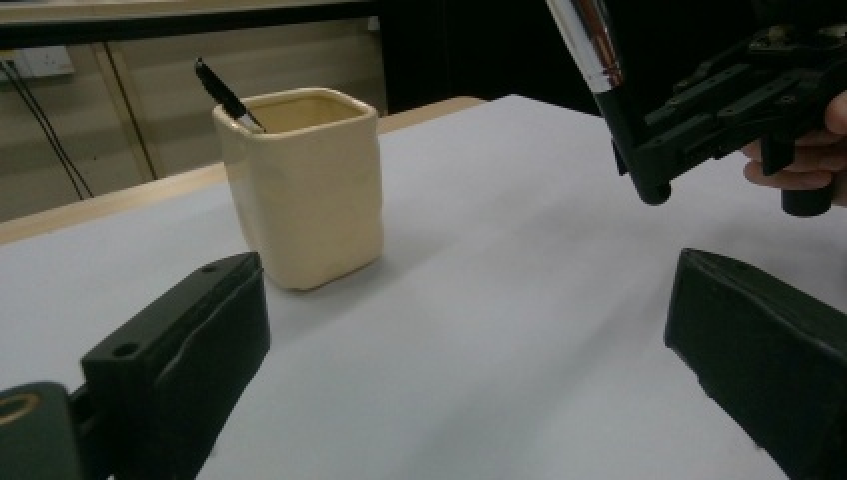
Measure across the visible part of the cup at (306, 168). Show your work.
Actual size ≈ 13.1 cm
Endpoints: (288, 90), (333, 279)
Apparent size = √((333 − 288)² + (279 − 90)²) = 194 px
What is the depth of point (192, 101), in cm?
135.5
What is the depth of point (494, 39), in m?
1.247
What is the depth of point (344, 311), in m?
0.272
